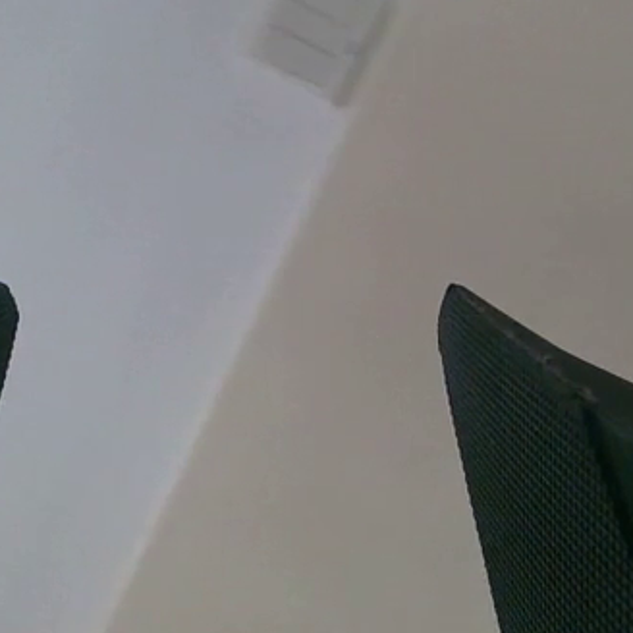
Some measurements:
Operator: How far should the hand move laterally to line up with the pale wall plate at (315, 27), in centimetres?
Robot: About 4.7 cm to the right.
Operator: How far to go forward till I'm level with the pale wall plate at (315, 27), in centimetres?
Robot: It's 35.2 cm.
